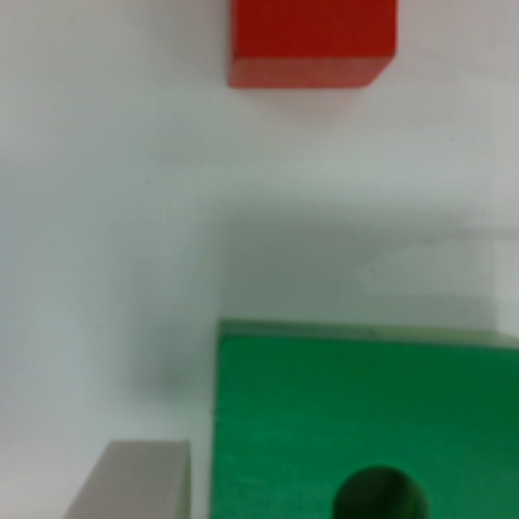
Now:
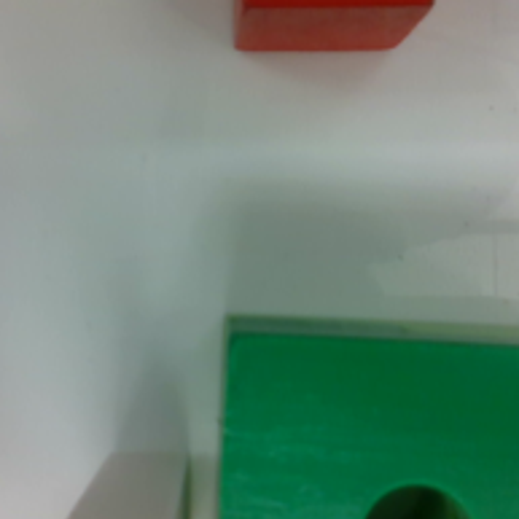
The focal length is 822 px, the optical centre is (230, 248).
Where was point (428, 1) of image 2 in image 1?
[391, 52]
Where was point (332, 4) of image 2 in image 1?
[308, 54]
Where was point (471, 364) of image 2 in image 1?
[427, 362]
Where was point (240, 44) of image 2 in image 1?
[232, 83]
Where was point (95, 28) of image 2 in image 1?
[105, 66]
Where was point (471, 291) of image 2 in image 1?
[436, 298]
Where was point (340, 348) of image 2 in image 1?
[314, 348]
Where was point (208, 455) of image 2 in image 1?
[203, 442]
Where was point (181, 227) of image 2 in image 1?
[180, 241]
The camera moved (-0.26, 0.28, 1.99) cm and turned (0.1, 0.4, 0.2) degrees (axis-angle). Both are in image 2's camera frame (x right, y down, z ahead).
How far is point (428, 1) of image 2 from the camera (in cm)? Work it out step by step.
Match in image 1: (391, 52)
Lens distortion: small
With the camera's turn undone = (391, 52) rotated by (-0.1, -0.4, -0.2) degrees = (384, 53)
Shift in y = 53 - 1 = 52 px
Pixels from centre = 53 - 248 = -195 px
Depth = (focal length × move down - pixels from centre × move ahead) / shift = (822 × 0.28 - (-195) × 1.99) / 52 = (230.16 - (-388.05)) / 52 = 618.21 / 52 = 11.9 cm
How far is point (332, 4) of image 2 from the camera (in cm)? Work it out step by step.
Match in image 1: (308, 54)
Lens distortion: small
With the camera's turn undone = (308, 54) rotated by (-0.1, -0.4, -0.2) degrees = (302, 55)
Shift in y = 55 - 4 = 51 px
Pixels from centre = 55 - 248 = -193 px
Depth = (focal length × move down - pixels from centre × move ahead) / shift = (822 × 0.28 - (-193) × 1.99) / 51 = (230.16 - (-384.07)) / 51 = 614.23 / 51 = 12.0 cm
